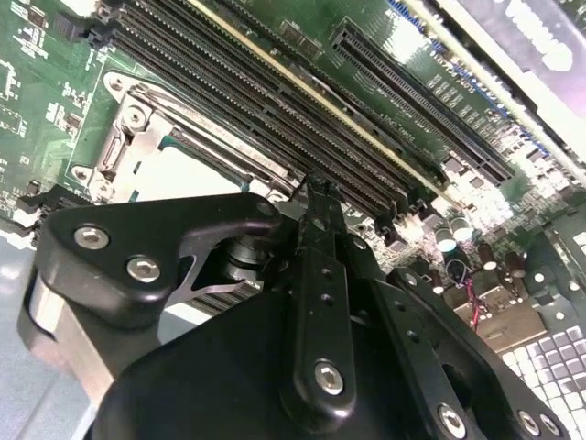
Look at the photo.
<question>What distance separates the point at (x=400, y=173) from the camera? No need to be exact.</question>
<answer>Roughly 0.15 m.</answer>
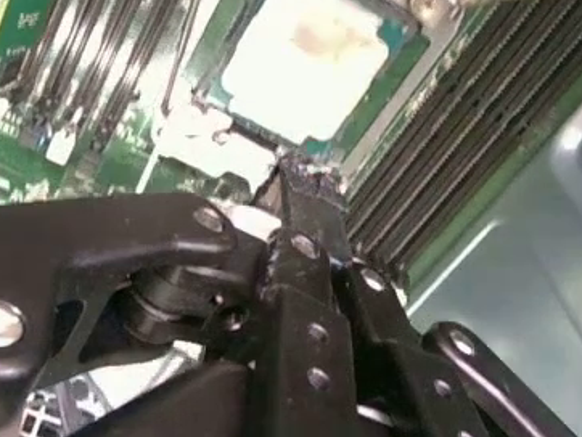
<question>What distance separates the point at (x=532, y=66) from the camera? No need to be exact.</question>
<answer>Roughly 0.22 m.</answer>
